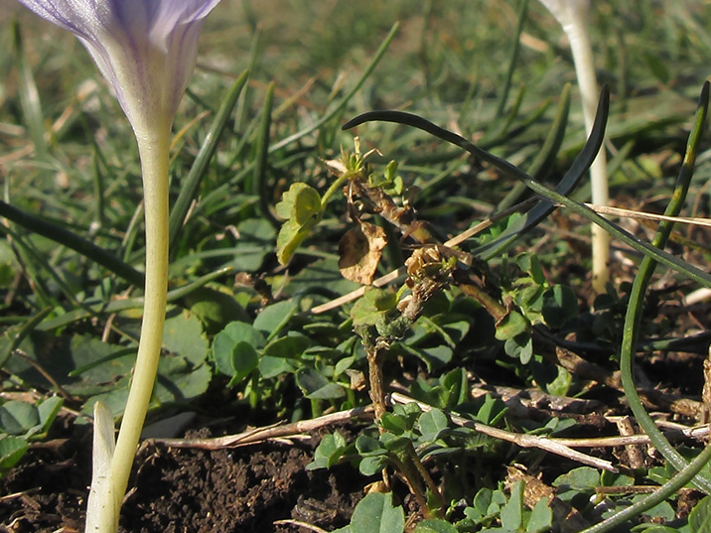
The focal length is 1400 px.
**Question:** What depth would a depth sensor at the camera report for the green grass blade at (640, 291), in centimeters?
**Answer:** roughly 24.1 cm

